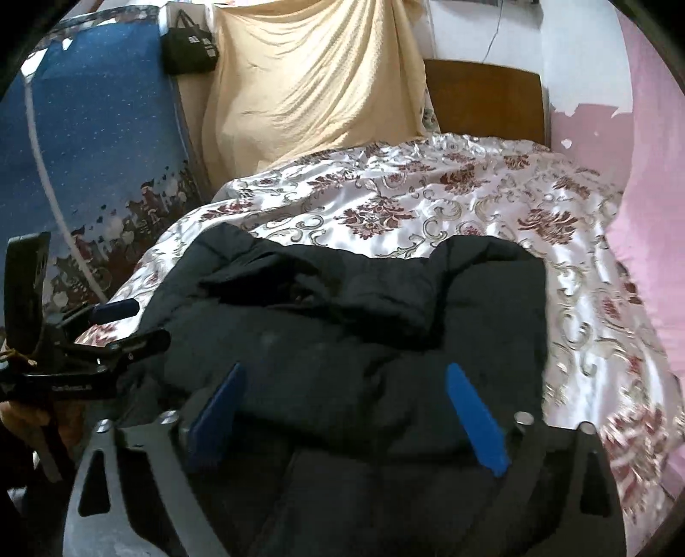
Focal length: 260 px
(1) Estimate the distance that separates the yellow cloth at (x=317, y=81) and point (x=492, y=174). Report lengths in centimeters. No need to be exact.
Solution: Somewhere around 93 cm.
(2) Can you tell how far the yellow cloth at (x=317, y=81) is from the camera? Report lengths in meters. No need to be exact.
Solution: The yellow cloth at (x=317, y=81) sits about 0.97 m away.
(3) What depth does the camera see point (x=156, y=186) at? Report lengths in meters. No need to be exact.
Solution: It's roughly 0.85 m from the lens.
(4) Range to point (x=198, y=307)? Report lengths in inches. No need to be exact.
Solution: Roughly 9 in from the viewpoint.
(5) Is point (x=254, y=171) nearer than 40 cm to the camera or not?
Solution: Nope
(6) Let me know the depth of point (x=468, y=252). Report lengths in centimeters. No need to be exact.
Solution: I'd say 26 cm.
